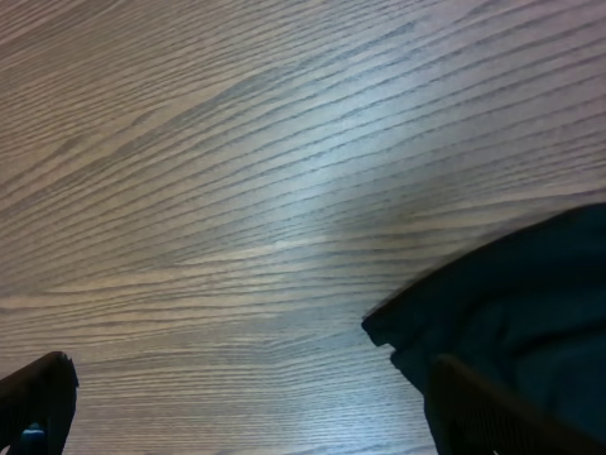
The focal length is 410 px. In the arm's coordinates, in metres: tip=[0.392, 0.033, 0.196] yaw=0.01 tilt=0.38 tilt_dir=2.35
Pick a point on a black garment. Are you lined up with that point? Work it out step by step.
Black garment: pixel (537, 309)
Going straight down, the gripper lands at: (327, 230)
Error right in the picture ≈ 0.129 m
Error up in the picture ≈ -0.038 m
Picture right, in the arm's axes = (cos(yaw), sin(yaw)) = (cos(0.01), sin(0.01)) = (1.000, 0.010)
Picture up, in the arm's axes = (-sin(yaw), cos(yaw)) = (-0.010, 1.000)
Move = error right · picture right + error up · picture up = 0.129 · (1.000, 0.010) + (-0.038) · (-0.010, 1.000) = (0.129, -0.037) m
Target = tip + move = (0.392, 0.033) + (0.129, -0.037) = (0.521, -0.004) m
Length of the move = √(0.129² + (-0.037)²) = 0.134 m
Lined up (within 0.02 m)? 0.134 ≥ 0.02, so no
